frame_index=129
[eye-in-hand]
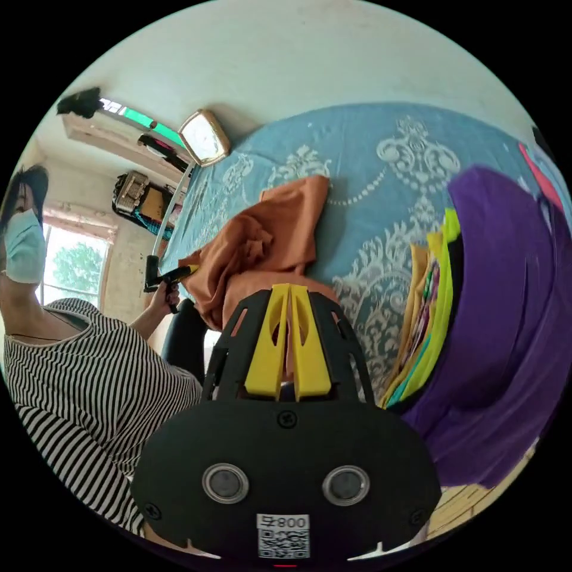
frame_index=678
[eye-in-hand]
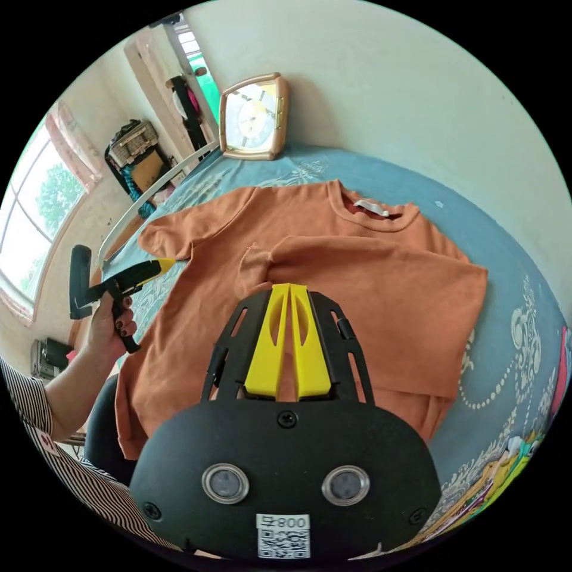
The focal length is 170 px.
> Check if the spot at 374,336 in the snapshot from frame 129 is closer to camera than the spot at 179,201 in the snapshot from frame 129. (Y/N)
Y
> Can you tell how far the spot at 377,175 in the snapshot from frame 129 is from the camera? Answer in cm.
38.8 cm
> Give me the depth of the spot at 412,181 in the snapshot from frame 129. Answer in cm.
32.9 cm
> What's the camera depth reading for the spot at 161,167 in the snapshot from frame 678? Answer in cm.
156.9 cm
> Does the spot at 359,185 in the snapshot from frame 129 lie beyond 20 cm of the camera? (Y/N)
Y
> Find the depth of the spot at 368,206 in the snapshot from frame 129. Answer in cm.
40.1 cm
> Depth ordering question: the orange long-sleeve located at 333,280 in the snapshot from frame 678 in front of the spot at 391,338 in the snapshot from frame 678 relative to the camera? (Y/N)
N
